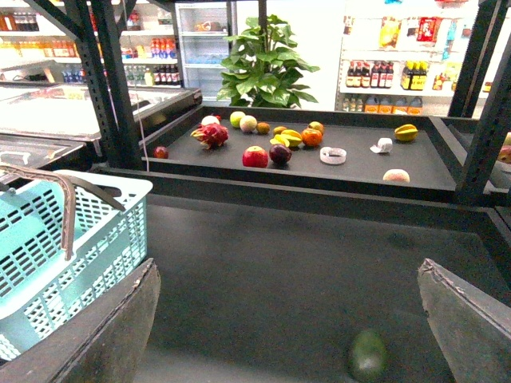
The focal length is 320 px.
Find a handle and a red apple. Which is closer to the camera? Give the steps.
Handle: at (66, 183), depth: about 46.3 cm
Red apple: at (254, 155), depth: about 113.5 cm
Compare the depths: 46.3 < 113.5
Closer: handle
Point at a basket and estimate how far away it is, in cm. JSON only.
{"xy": [46, 287], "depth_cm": 43.4}
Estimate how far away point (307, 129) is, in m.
1.362
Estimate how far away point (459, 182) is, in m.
0.846
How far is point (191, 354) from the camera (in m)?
0.551
